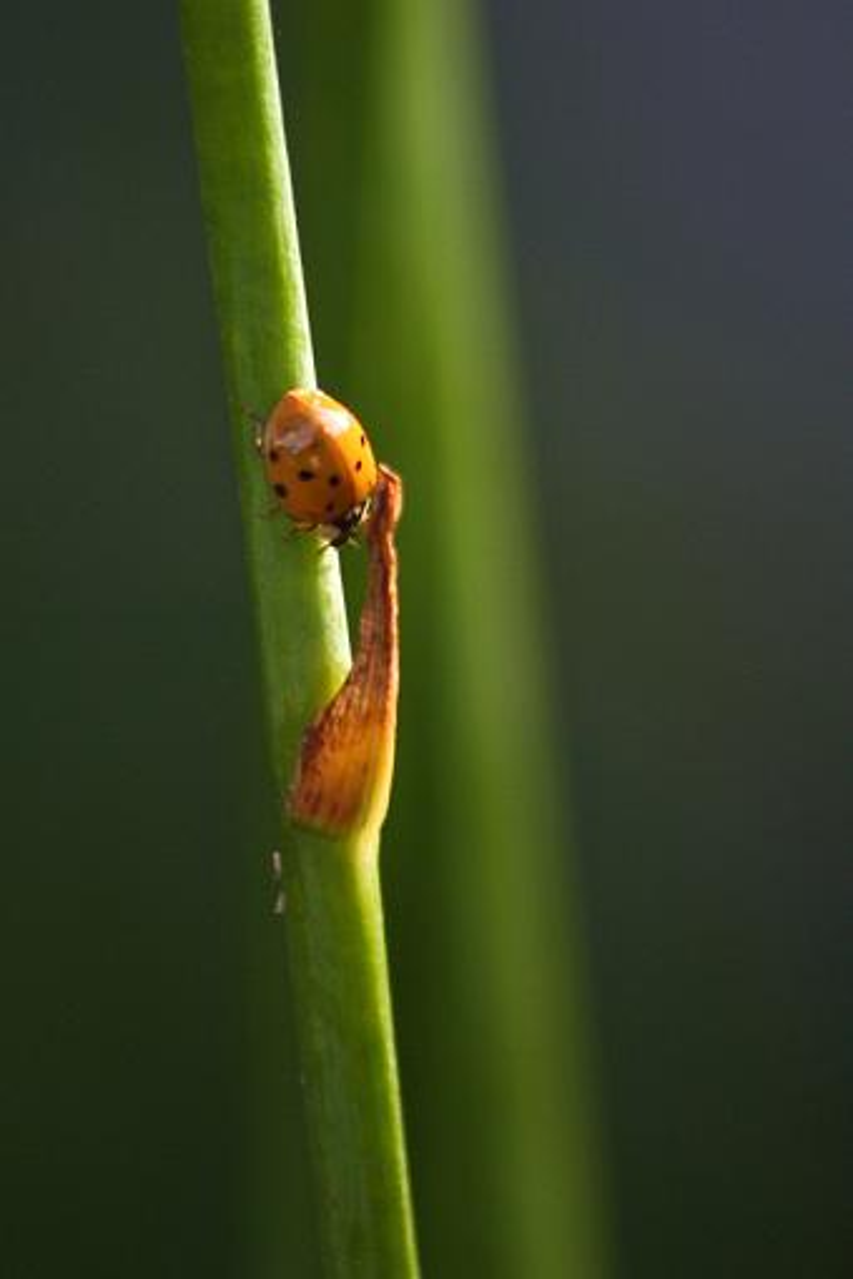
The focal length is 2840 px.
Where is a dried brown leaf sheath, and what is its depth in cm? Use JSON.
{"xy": [360, 700], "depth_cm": 11.1}
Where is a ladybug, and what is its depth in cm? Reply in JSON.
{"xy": [319, 462], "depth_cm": 13.6}
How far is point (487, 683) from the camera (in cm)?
15.0
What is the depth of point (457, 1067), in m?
0.145
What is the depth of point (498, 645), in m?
0.151
